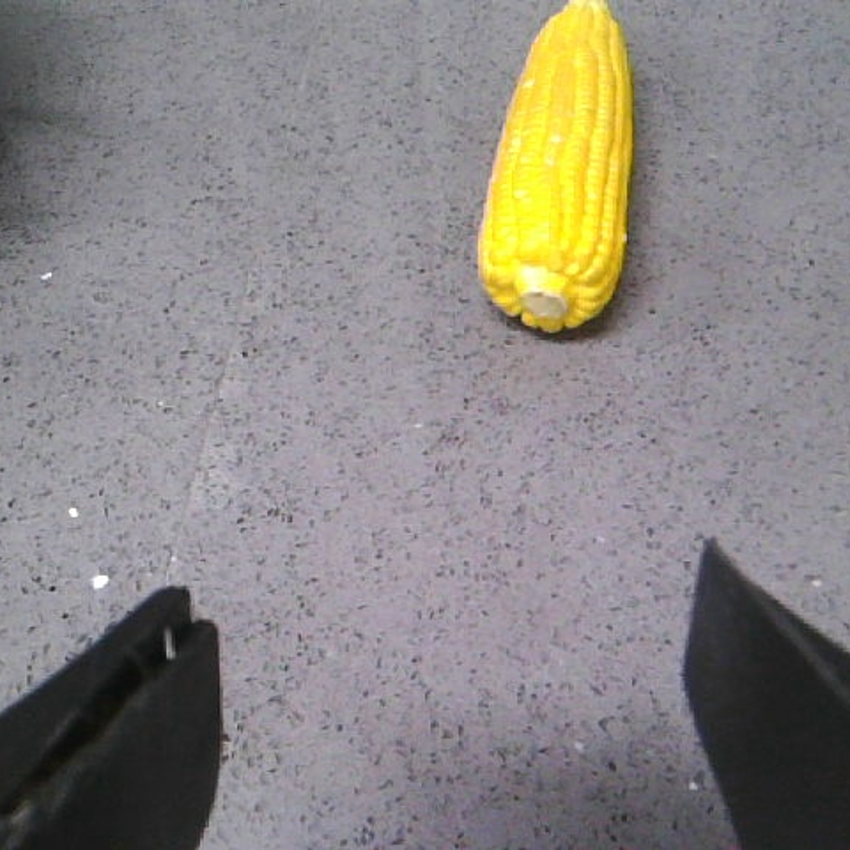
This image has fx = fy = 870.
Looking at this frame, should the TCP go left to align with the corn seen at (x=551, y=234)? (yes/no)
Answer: no
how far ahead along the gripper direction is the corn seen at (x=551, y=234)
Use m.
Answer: Around 0.19m forward.
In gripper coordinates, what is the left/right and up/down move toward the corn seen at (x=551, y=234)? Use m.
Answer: It's 0.04m right and 0.02m up.
